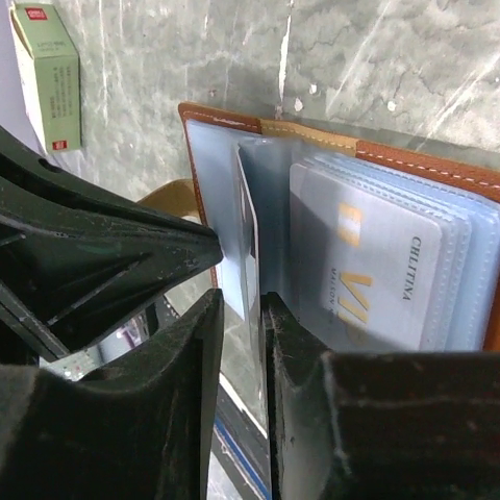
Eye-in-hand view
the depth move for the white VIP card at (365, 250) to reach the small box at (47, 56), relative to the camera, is farther
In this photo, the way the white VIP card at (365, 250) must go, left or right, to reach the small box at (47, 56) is left.
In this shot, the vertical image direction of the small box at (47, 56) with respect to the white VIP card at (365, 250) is up.
